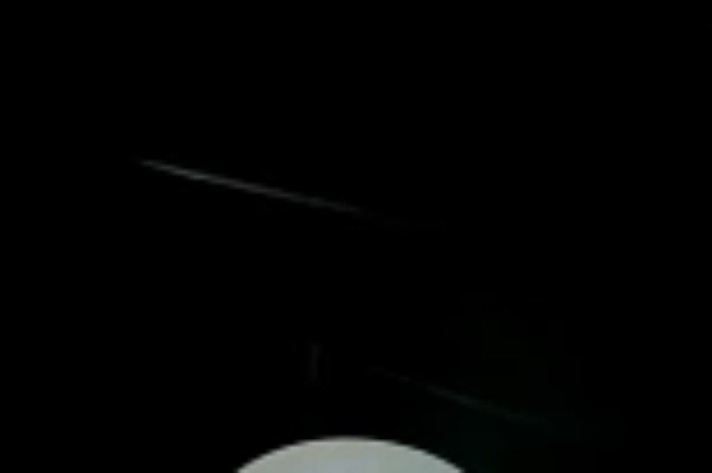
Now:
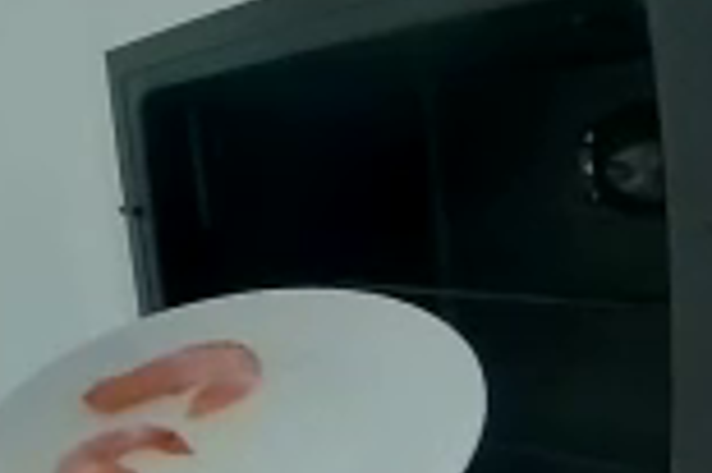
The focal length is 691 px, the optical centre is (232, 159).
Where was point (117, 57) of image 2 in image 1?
out of view
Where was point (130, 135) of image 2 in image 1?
out of view
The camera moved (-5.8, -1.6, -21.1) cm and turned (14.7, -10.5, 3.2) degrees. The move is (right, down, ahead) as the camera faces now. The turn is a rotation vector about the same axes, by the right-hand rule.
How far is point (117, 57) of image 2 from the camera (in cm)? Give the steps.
Same point in image 1: out of view, so can't triangulate
Estimated depth ≈ 46.3 cm
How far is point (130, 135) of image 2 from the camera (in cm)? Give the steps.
Same point in image 1: out of view, so can't triangulate
Estimated depth ≈ 45.8 cm
